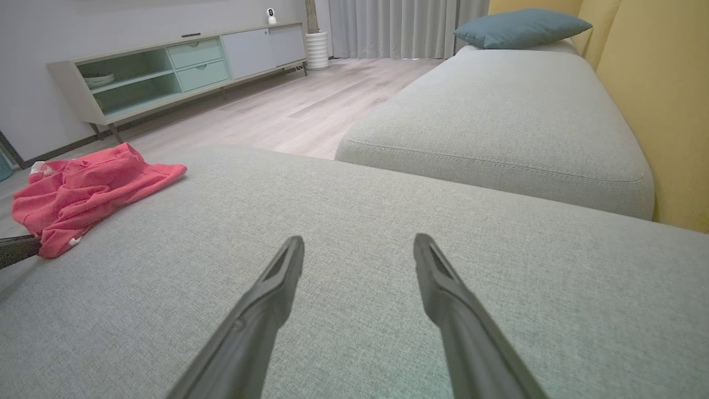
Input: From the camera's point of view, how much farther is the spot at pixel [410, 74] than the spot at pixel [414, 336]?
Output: Roughly 243.0 cm.
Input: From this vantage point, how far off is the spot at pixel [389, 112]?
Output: Roughly 60.2 cm.
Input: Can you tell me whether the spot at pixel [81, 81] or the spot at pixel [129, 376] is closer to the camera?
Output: The spot at pixel [129, 376].
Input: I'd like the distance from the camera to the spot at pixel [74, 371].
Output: Roughly 17.5 cm.
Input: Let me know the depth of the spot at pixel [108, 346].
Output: Roughly 18.6 cm.
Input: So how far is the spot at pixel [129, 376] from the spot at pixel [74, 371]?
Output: Roughly 4.8 cm.
